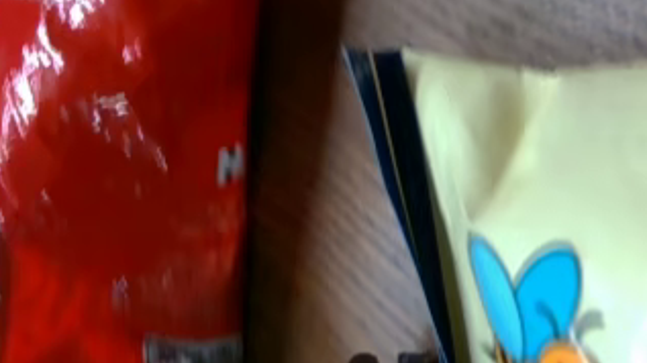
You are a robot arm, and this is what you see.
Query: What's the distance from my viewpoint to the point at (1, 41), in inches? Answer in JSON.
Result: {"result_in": 4.1}
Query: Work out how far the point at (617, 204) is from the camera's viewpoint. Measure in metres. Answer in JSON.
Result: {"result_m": 0.058}
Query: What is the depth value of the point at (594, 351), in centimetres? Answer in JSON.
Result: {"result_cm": 5.9}
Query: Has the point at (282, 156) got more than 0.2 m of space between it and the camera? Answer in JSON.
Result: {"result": false}
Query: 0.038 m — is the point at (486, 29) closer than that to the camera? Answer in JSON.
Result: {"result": false}
